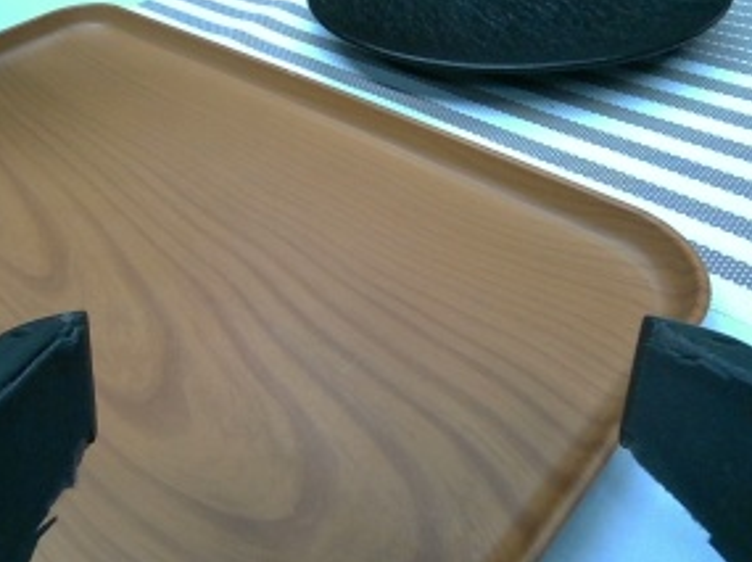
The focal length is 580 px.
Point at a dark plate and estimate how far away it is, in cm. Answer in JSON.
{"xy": [470, 22], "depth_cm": 30.2}
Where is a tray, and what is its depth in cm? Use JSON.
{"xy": [365, 296], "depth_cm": 18.3}
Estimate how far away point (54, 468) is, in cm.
7.6
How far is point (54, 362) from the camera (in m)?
0.076
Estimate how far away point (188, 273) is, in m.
0.199
